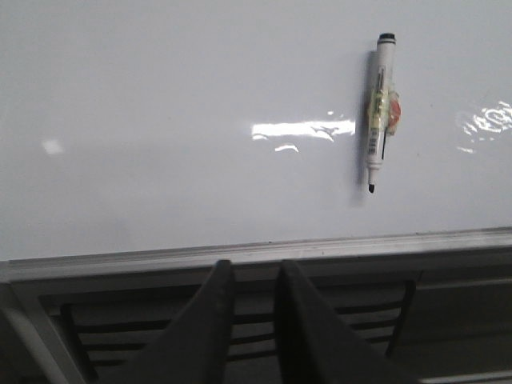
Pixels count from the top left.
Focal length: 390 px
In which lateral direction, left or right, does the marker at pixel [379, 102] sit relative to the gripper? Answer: Right
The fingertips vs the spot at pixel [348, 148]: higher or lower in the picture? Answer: Lower
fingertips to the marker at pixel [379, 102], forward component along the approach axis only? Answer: Around 23.2 cm
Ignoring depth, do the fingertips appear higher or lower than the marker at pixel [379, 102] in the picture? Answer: Lower
